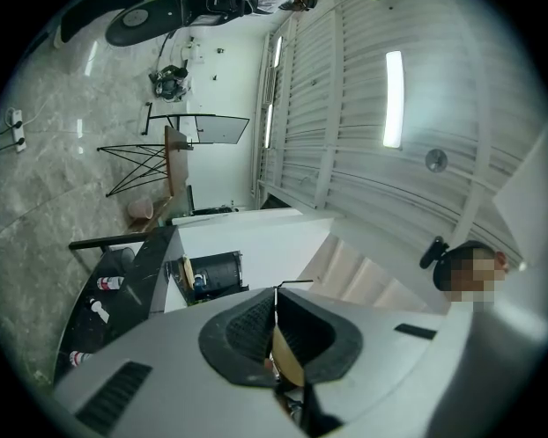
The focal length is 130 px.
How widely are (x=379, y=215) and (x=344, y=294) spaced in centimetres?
628.5

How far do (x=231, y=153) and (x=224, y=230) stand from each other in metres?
3.98

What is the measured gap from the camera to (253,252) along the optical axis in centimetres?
198.7

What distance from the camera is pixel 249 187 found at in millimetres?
5164

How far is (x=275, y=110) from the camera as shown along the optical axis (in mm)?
3335

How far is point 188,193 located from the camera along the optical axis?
4.12 meters

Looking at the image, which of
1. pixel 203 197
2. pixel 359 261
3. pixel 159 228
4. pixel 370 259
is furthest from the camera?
pixel 359 261

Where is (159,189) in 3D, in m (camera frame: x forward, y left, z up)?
(2.299, 2.473, 0.647)

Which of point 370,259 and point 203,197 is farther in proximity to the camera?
point 203,197

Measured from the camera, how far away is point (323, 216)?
188.0 centimetres

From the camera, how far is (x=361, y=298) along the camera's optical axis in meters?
4.96

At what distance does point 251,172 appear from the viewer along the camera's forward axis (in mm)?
4897

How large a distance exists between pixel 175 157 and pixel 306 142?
2.47m

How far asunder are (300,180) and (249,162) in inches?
105.27

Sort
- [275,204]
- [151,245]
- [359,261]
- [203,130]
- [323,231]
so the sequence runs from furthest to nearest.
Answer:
[359,261] → [275,204] → [203,130] → [323,231] → [151,245]

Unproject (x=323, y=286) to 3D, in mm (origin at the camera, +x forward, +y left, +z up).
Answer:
(7040, -2940, -3980)

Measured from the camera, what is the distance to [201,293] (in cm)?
151.5

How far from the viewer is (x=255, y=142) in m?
4.33

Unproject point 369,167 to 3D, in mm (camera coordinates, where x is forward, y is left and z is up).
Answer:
(1511, -1295, 706)

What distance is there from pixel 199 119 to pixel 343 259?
283.87 inches

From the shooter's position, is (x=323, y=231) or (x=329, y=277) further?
(x=329, y=277)

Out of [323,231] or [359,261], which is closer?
[323,231]

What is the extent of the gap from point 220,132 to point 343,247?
21.173 feet
